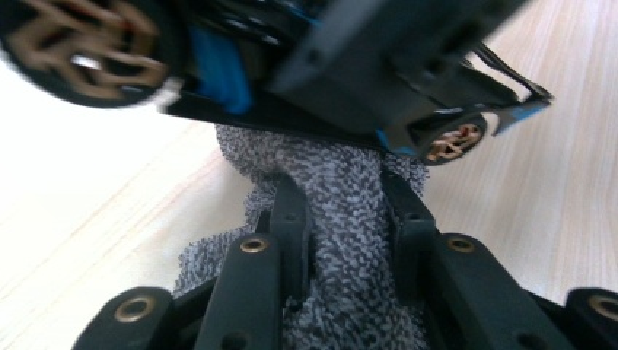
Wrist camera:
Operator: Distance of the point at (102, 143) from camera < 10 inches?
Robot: Yes.
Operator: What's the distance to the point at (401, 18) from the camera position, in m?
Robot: 0.044
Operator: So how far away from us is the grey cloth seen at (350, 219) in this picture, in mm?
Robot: 74
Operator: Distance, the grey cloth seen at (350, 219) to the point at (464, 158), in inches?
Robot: 4.7
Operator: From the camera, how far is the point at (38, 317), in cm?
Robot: 11.6
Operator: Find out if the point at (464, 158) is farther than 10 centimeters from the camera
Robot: Yes.
